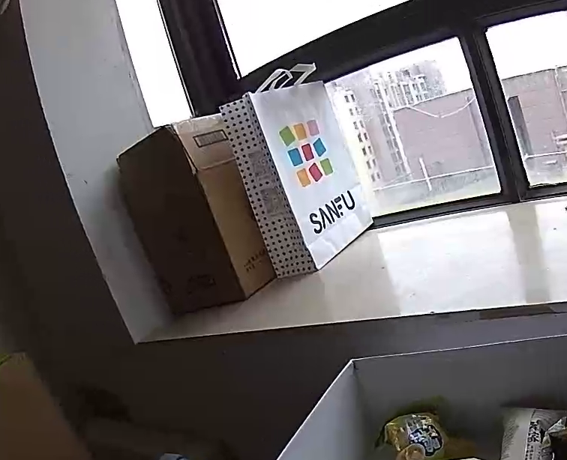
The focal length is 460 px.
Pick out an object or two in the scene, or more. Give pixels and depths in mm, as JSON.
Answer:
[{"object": "windowsill", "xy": [543, 266], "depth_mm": 553}, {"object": "SANFU bag", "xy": [310, 176], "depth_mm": 1039}]

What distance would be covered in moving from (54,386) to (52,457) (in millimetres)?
569

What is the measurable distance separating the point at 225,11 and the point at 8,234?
36.18 inches

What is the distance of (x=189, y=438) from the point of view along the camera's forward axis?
3.209 feet

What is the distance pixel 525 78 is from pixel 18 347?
1.595m

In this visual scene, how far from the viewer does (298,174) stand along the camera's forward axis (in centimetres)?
100.3

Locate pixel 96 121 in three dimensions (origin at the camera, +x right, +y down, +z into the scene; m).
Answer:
(-0.452, -0.272, 1.026)

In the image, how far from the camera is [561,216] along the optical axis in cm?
73.2

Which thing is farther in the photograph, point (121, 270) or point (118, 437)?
point (118, 437)

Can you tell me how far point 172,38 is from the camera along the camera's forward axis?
130.6cm

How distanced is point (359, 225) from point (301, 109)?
32.4 cm

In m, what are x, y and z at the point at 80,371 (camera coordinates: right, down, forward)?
(-0.638, 0.389, 1.273)

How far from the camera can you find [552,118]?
2.888ft

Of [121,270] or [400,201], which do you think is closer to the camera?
[121,270]

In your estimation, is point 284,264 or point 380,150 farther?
point 380,150

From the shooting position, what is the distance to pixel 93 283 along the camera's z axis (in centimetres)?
101.7

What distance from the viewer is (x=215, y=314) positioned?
0.943 meters

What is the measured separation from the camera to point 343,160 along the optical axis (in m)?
1.158
